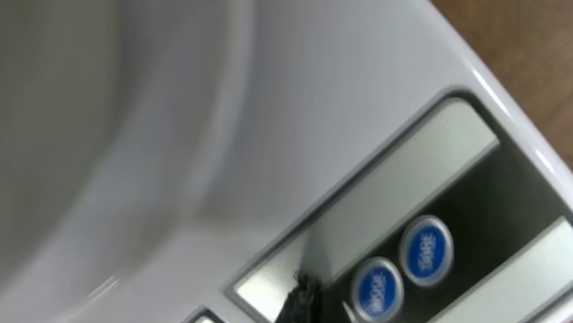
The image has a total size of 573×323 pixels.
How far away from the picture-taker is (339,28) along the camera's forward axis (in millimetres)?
85

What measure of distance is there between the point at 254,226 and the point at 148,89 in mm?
35

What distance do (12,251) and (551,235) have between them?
11.6 centimetres

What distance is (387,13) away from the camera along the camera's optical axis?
83 millimetres

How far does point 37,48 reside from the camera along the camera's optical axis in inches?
3.67

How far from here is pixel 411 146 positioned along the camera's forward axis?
88 millimetres

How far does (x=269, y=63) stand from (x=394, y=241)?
4.6cm

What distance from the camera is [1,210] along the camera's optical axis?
0.097m

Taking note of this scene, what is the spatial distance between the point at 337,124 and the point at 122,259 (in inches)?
2.09

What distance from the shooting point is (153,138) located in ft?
0.282

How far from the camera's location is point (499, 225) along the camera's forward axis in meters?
0.090

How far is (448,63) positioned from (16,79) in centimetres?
9.0

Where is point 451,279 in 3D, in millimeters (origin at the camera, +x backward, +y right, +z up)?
(-94, 37, -27)

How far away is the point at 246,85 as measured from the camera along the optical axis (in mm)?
88

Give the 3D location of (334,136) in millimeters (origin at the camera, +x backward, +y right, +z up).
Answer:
(-89, 10, 5)

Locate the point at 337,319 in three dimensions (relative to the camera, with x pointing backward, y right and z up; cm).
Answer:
(-7.6, 0.9, -2.8)

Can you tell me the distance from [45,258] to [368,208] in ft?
0.225

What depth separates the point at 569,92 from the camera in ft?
0.330
